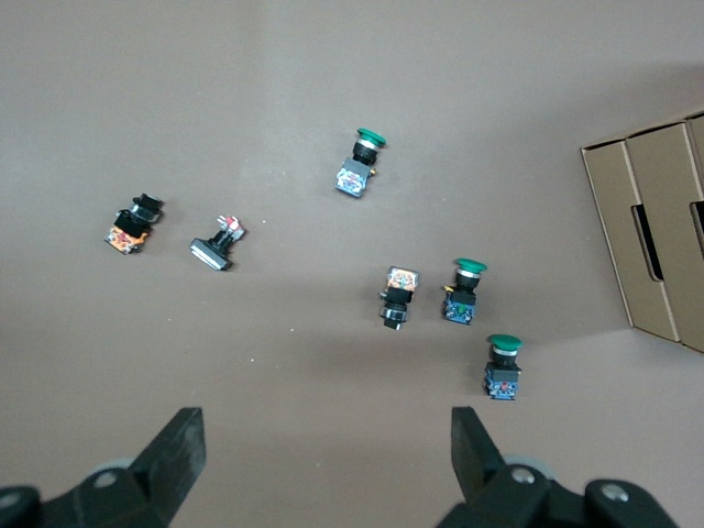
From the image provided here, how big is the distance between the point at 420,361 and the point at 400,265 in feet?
0.426

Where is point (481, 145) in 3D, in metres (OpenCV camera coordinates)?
(0.158, -0.150, 0.530)

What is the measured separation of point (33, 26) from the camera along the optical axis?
52.1 centimetres

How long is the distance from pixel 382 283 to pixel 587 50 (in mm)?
382

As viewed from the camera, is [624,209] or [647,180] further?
[624,209]

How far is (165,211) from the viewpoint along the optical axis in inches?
21.39

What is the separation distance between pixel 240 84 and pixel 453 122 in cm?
26.9

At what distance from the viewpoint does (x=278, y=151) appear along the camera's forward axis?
533 mm

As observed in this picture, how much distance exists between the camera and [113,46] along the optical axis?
1.713 feet

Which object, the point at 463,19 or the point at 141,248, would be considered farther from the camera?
the point at 141,248

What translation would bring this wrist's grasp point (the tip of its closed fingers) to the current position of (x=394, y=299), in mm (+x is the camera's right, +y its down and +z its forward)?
(60, -17, 370)

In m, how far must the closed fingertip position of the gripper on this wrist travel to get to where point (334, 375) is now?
0.410

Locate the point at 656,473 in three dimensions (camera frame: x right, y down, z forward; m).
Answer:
(0.410, 0.283, 0.574)

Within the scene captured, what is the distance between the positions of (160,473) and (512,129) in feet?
1.745

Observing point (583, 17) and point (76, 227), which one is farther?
point (76, 227)

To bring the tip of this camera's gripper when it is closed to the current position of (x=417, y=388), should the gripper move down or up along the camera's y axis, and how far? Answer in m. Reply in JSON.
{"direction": "down", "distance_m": 0.104}

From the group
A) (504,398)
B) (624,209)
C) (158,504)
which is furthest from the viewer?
(504,398)

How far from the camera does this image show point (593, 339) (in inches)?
21.87

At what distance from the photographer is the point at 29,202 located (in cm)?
54.3

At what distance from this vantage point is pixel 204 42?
520mm

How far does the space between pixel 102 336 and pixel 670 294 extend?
68.8 cm

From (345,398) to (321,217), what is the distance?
0.796ft

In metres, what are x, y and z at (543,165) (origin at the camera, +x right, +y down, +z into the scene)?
(0.237, -0.126, 0.532)

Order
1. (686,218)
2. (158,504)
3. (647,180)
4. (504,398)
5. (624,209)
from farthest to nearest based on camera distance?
(504,398) > (624,209) > (647,180) > (686,218) > (158,504)

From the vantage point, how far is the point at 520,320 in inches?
21.80

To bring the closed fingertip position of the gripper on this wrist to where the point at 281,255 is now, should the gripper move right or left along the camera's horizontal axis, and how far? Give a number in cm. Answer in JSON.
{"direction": "left", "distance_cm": 8.4}

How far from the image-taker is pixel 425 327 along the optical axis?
1.824 ft
